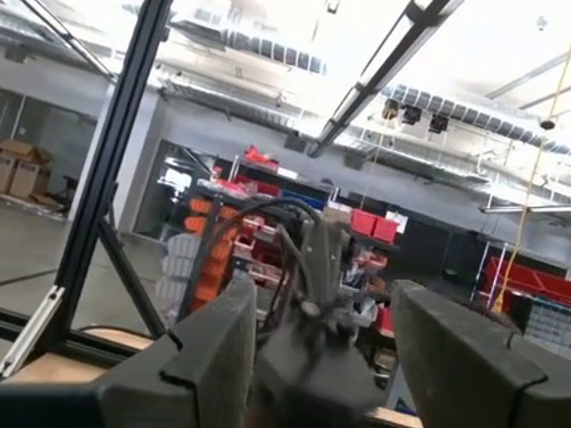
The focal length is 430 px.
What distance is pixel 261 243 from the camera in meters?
2.470

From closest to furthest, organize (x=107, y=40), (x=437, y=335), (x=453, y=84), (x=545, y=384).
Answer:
1. (x=545, y=384)
2. (x=437, y=335)
3. (x=453, y=84)
4. (x=107, y=40)

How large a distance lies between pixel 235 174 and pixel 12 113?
9.896 ft

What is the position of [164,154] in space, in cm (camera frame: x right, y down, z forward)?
(-140.5, -69.0, 496.1)

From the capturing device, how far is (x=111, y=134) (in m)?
0.674

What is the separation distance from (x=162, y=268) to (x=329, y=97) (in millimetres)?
2716

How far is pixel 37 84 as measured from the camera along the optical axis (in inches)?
191.95

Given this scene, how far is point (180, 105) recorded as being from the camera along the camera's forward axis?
5.023 meters

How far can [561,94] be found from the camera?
352.5 cm

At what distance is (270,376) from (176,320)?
2487 mm

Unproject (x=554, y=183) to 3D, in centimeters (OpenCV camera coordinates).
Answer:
(285.2, -32.1, 455.1)

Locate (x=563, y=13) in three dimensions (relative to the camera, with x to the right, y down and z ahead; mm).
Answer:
(1708, -1229, 2649)

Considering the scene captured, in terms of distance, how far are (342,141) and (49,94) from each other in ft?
11.194

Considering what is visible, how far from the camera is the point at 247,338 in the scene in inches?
3.56

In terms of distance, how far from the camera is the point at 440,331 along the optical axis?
3.11 inches

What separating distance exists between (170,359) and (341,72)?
3.790 m

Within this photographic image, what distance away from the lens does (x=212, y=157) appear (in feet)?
16.295

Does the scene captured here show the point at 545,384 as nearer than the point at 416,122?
Yes

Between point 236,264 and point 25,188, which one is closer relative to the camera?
point 236,264

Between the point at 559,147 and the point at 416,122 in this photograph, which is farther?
the point at 416,122

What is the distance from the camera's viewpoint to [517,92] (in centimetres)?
365.5

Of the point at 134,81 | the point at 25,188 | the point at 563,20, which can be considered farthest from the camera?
the point at 25,188

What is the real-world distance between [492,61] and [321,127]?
190.9 centimetres
